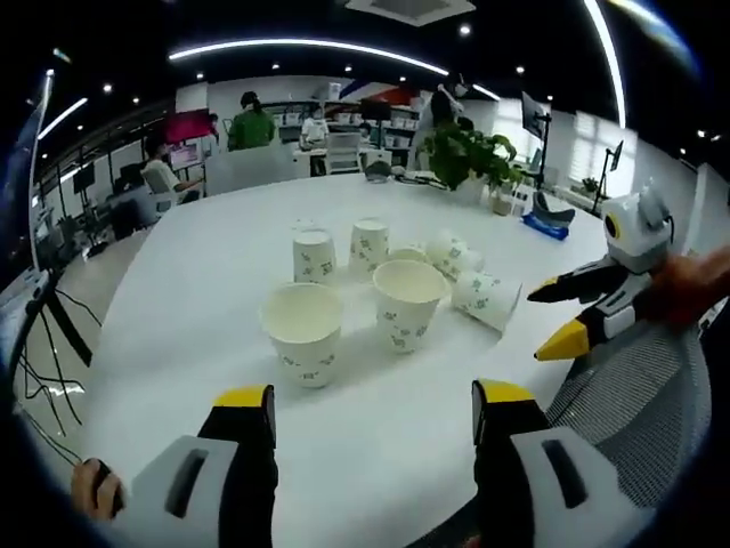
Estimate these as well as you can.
**Question:** What's the as-the-crow-flies distance from point 430,355 to point 302,297, in centimetres? No need to be exact. Say it as you would aloud.
**Answer:** Sixteen centimetres

**Question:** In this picture, how far from the camera is point 541,263, in centimetres? No need to be exact. Say it as you would aloud.
**Answer:** Forty-seven centimetres

**Question:** Is the distance from the camera to point 302,297 smaller than the distance from the camera to point 452,313? (Y/N)
**Answer:** Y

**Question:** Which sits closer to the camera, point 419,418 or point 283,255, in this frame?
**Answer:** Point 419,418

**Question:** Determine the distance from point 283,255 to point 452,313. Give it in centimetres. No need to be exact. Say it as you would aloud.
**Answer:** Thirty-two centimetres

**Question:** Calculate the distance from point 445,441 to point 419,418. Give it in centimetres. No need to be exact. Say it as you would aloud.
**Answer:** Three centimetres

**Question:** Depth reading at point 445,441, in centimetres? No need to be exact. Say it as you would aloud.
**Answer:** Seventeen centimetres

**Question:** From this vantage point, how far off is point 430,355, in centimetres? No need to be exact. Say it as you would aloud.
**Answer:** Twenty-six centimetres

